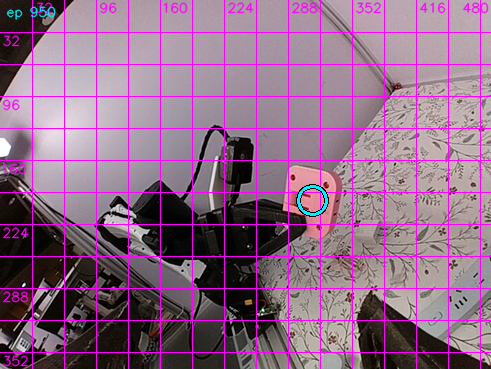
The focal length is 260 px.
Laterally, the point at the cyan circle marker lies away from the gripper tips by 6.0 centimeters right.
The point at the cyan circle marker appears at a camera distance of 23.7 centimeters.
